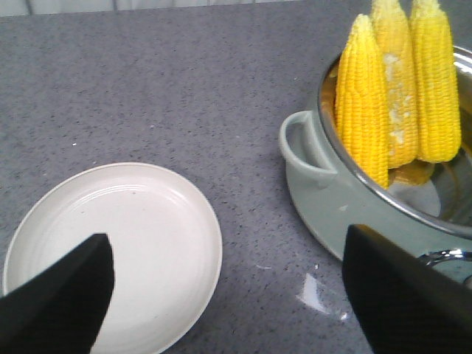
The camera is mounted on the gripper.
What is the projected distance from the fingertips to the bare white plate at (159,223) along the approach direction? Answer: 0.233 meters
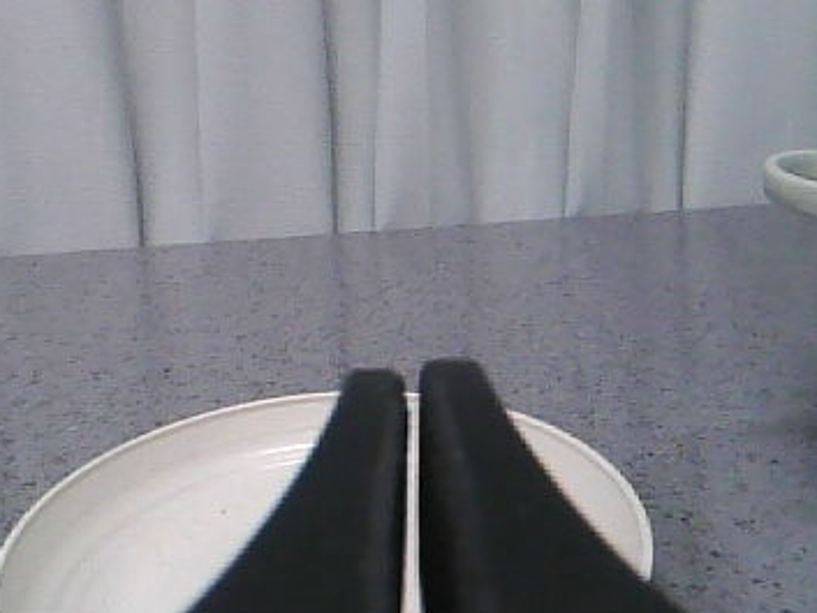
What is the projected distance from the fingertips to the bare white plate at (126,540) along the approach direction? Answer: 0.207 meters
